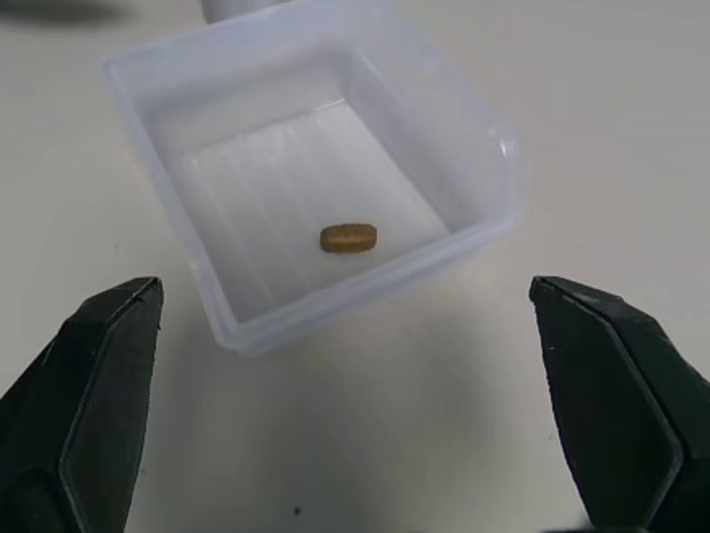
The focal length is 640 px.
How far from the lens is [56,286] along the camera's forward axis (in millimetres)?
207

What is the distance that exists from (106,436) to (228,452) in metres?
0.10

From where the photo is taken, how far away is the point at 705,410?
0.279 feet

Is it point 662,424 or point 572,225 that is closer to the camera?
point 662,424

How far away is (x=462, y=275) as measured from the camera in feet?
0.70

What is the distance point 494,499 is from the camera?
176 millimetres

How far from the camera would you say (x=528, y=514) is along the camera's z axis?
174 millimetres

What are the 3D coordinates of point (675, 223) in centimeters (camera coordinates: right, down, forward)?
(10.5, -1.4, 22.0)

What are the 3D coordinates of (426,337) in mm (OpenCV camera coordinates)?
(22, 22, 203)

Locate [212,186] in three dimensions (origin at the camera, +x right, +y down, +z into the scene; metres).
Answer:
(-0.053, -0.030, 0.234)

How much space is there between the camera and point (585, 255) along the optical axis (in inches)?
8.37

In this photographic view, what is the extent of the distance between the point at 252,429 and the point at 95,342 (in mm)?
98

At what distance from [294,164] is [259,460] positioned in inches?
4.39

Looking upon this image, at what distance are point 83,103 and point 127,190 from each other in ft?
0.19

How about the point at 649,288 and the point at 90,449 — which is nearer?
the point at 90,449

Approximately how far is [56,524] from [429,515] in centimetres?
11.6

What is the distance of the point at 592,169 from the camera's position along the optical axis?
0.23 metres

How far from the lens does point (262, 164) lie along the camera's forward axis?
240mm

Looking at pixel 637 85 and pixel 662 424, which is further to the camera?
pixel 637 85

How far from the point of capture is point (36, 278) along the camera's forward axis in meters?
0.21
